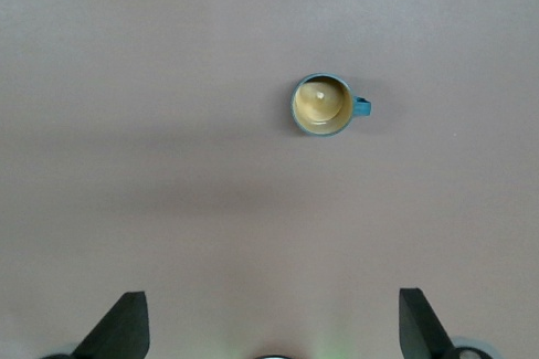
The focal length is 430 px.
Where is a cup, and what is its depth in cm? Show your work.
Pixel: (325, 104)
Opposite edges: (295, 120), (350, 88)
Apparent size = √((350 - 295)² + (120 - 88)²) = 64 px
True size ≈ 9.2 cm
Depth = focal length × true size / apparent size = 430 × 9.2 / 64 = 61.8 cm
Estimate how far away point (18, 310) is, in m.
0.719
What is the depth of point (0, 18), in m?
0.618
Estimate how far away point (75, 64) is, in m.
0.632
